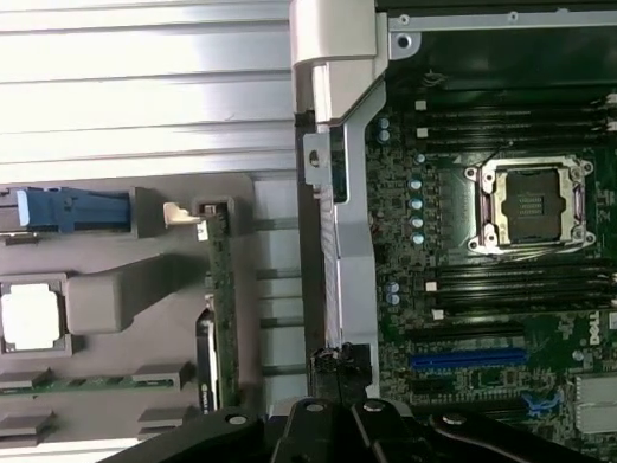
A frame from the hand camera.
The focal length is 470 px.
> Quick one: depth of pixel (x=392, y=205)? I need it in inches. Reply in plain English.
From the lens, pixel (x=392, y=205) is about 14.1 inches away.
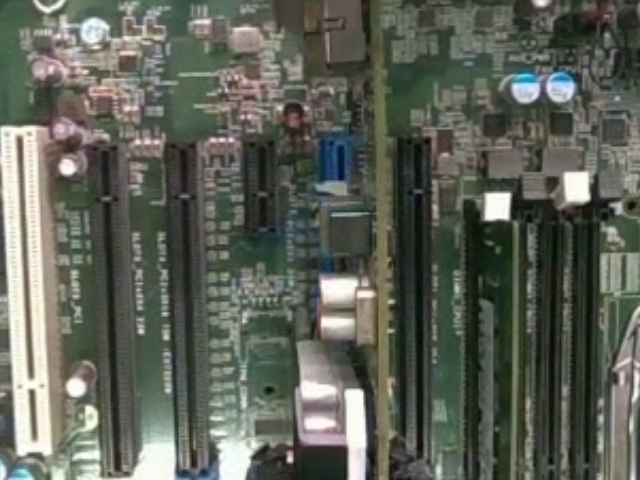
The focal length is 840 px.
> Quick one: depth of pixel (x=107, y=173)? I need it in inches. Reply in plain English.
From the lens, pixel (x=107, y=173) is about 8.6 inches away.
